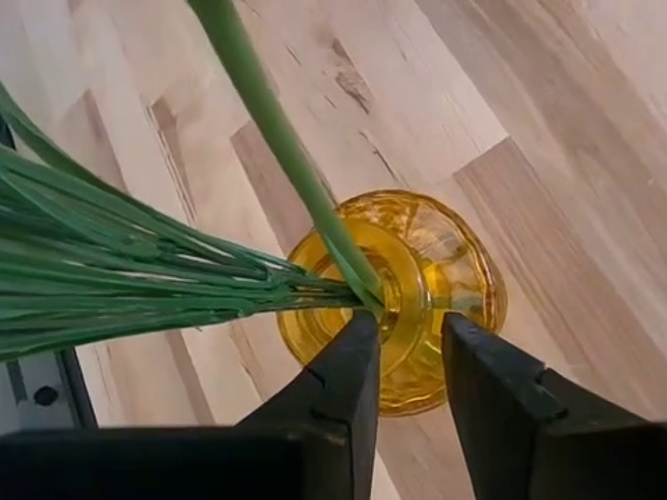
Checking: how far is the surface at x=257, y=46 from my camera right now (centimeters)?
28.2 centimeters
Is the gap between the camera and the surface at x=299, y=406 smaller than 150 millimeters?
yes
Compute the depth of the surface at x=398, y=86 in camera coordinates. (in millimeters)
232 millimeters
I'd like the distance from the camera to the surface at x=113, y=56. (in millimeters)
353 millimeters
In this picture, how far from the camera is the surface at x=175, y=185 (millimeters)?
305 millimeters
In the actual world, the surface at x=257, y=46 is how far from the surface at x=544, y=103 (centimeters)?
17.7 centimeters
